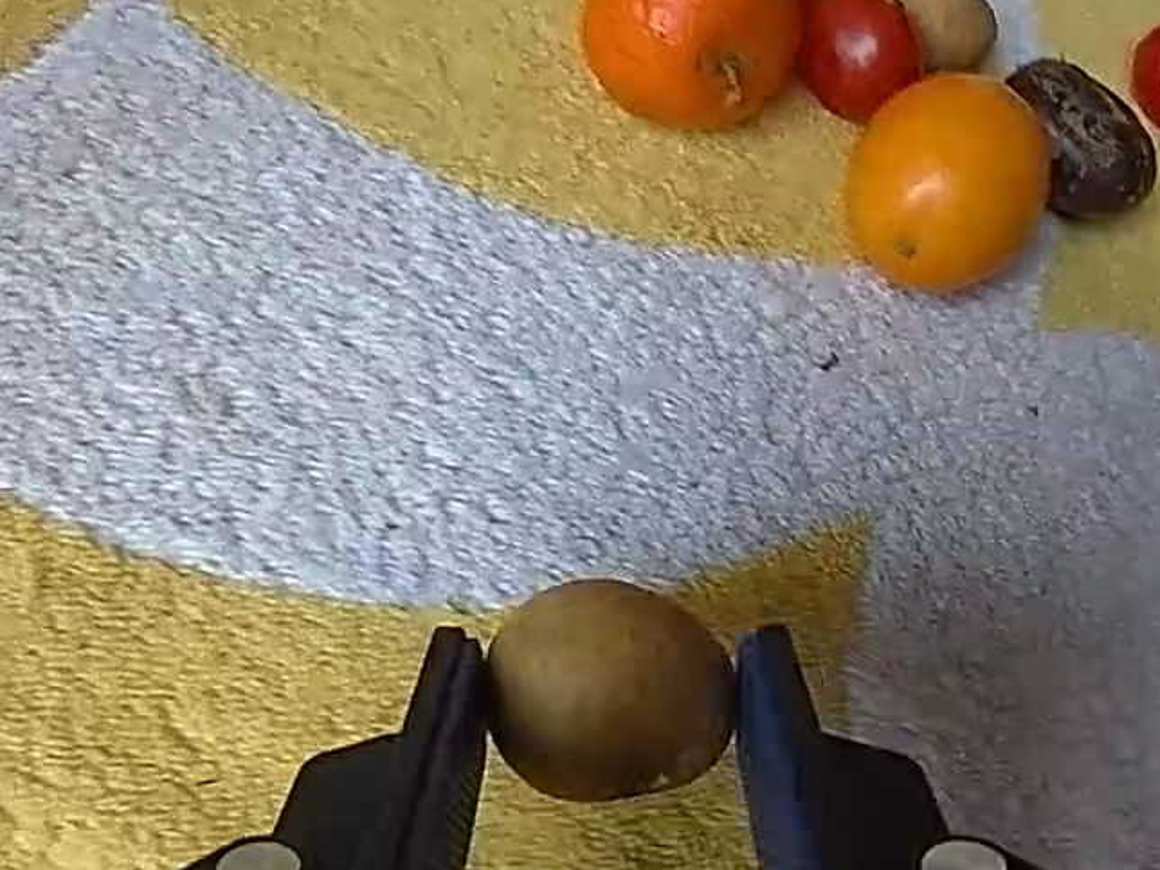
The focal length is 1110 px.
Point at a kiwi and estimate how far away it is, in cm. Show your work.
Pixel: (615, 687)
Opposite edges: (611, 580), (611, 798)
Apparent size = 798 - 580 = 218 px
True size ≈ 2.5 cm
Distance from the camera = focal length × true size / apparent size = 1110 × 2.5 / 218 = 12.7 cm
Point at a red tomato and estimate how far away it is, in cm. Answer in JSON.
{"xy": [854, 36], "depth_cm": 21.2}
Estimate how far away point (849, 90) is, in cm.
21.5
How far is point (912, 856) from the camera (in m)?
0.081
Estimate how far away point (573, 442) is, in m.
0.176
